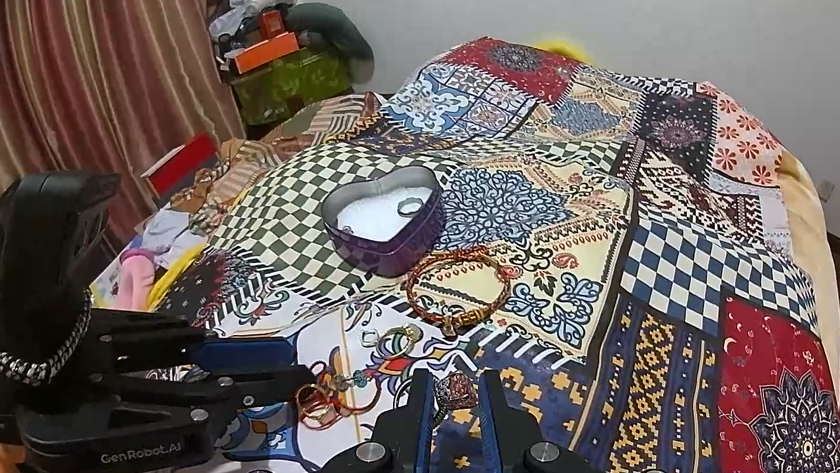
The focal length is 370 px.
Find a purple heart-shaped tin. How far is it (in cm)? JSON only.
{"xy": [384, 248], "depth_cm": 25.1}
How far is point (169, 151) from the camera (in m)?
1.312
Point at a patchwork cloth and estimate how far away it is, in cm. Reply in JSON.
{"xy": [669, 254], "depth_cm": 23.6}
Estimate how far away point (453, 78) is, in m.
0.555
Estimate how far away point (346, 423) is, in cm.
16.0
